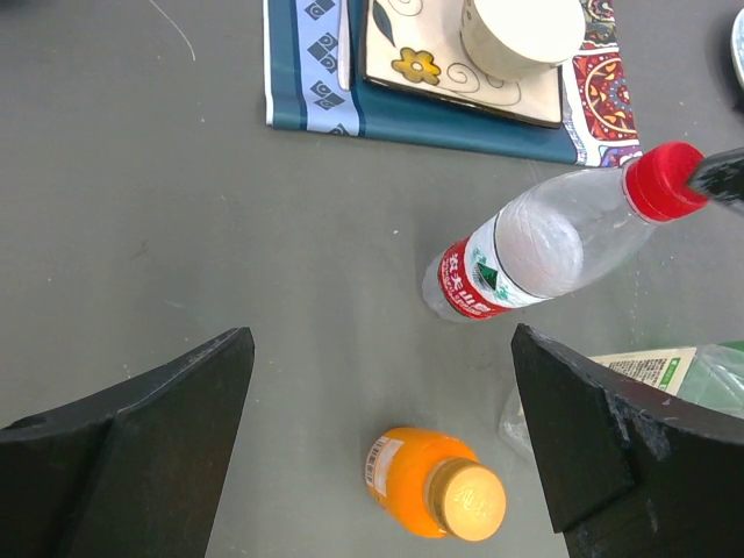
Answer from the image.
As the image shows it, is the red cap near (657, 188) left or right of the orange bottle near (430, 481)?
A. right
B. left
Answer: A
Please indicate whether the large bottle near (572, 227) is to the left or right of the robot's gripper in the image.
A. left
B. right
Answer: B
To reach the orange bottle near (430, 481), which vertical direction in the picture must the red cap near (657, 188) travel?
A. down
B. up
Answer: A
